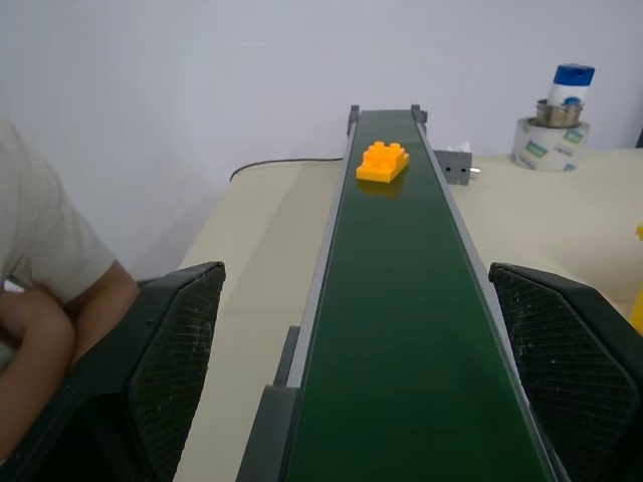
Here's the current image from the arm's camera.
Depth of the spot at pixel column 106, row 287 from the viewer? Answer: ~24.6 inches
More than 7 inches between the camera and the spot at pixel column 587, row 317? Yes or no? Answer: no
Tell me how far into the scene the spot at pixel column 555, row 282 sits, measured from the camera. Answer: ~3.2 inches
